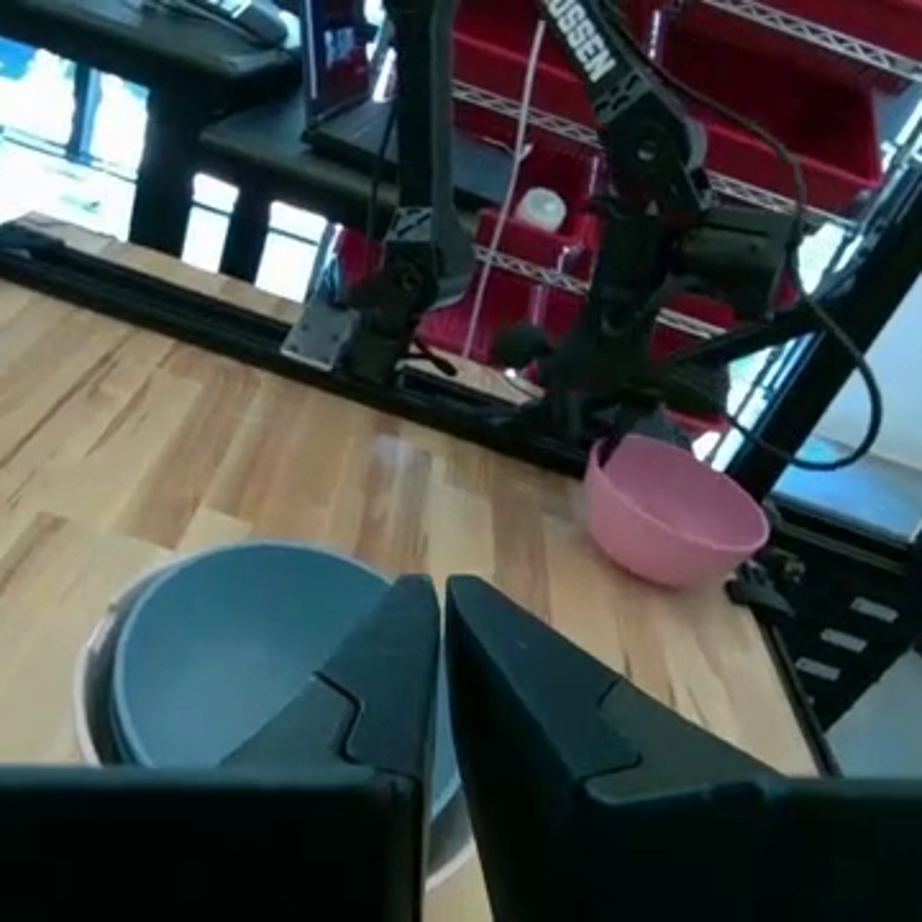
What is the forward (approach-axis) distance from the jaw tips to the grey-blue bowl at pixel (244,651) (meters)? roughly 0.228 m
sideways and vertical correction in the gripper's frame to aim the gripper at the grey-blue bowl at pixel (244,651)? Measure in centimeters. left by 5.9 cm, then down by 15.0 cm
